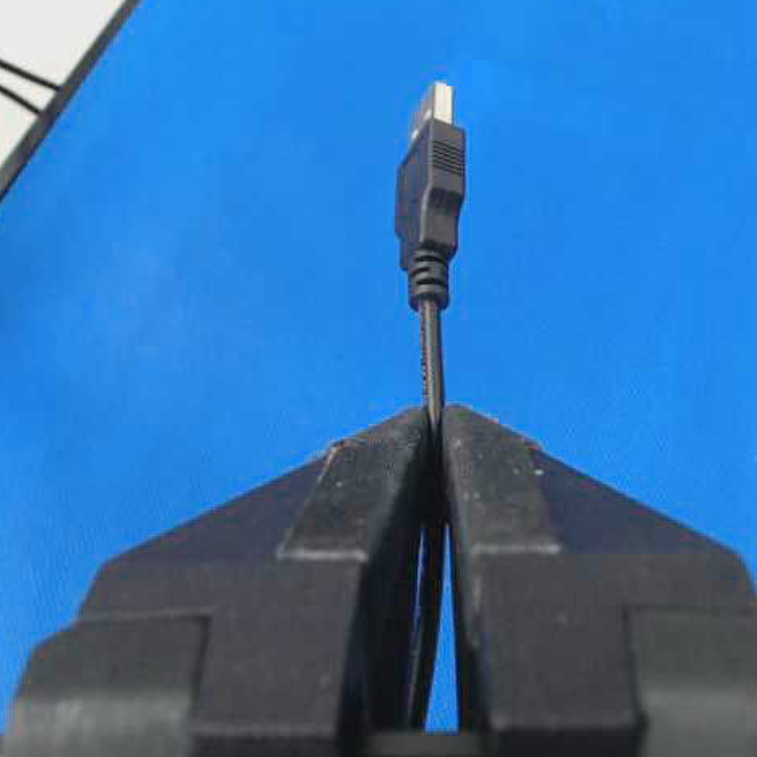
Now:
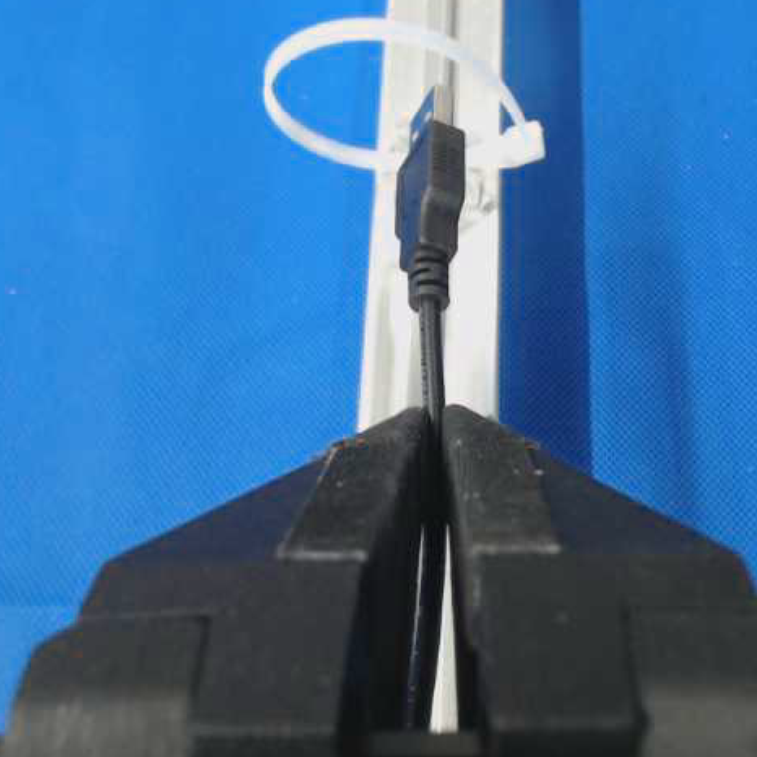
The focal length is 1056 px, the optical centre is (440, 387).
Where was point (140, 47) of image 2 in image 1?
[596, 352]
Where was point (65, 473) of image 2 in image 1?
out of view
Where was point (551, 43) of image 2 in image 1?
out of view
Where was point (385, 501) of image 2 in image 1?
on the gripper
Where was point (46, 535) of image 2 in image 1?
out of view
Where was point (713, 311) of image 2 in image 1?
out of view
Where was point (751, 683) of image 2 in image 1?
on the gripper
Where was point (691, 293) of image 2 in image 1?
out of view
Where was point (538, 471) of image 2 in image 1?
on the gripper
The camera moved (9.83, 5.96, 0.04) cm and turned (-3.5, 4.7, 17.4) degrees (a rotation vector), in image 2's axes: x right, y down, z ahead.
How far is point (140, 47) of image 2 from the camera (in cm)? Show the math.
Match in image 1: (596, 352)
Lens distortion: small
With the camera's turn undone = (596, 352) rotated by (3.5, -4.7, -17.4) degrees = (483, 257)
Shift in x = 483 − 140 = 343 px
Pixels from centre = 483 − 440 = 43 px
Depth = (focal length × move right − pixels from centre × move ahead) ÷ shift = (1056 × 9.83 − 43 × 0.04) ÷ 343 = (10380.48 − 1.72) ÷ 343 = 10378.76 ÷ 343 = 30.3 cm
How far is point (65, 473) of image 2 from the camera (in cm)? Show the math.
Match in image 1: out of view, so can't triangulate
Estimated depth ≈ 24.5 cm
